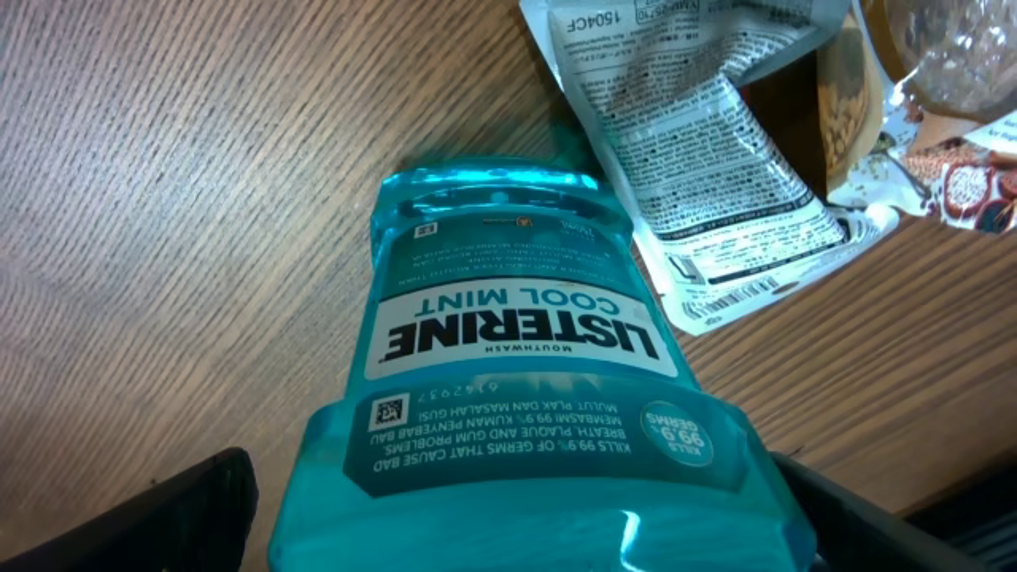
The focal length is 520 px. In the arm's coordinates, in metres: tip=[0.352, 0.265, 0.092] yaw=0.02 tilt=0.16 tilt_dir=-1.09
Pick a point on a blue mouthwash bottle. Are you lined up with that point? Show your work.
Blue mouthwash bottle: at (525, 447)
Where the gripper would land: (485, 228)
Offset right in the picture ≈ 0.002 m
Offset up in the picture ≈ 0.026 m (measured parallel to the ground, though from here the point appears below the landing spot)
Picture right, in the arm's axes = (cos(yaw), sin(yaw)) = (cos(0.02), sin(0.02)) = (1.000, 0.020)
Picture up, in the arm's axes = (-sin(yaw), cos(yaw)) = (-0.020, 1.000)
Move = offset right × picture right + offset up × picture up = 0.002 × (1.000, 0.020) + 0.026 × (-0.020, 1.000) = (0.001, 0.026) m
Target = tip + move = (0.352, 0.265) + (0.001, 0.026) = (0.353, 0.291) m
Length of the move = √(0.001² + 0.026²) = 0.026 m
Lined up (within 0.02 m)? 0.026 ≥ 0.02, so no
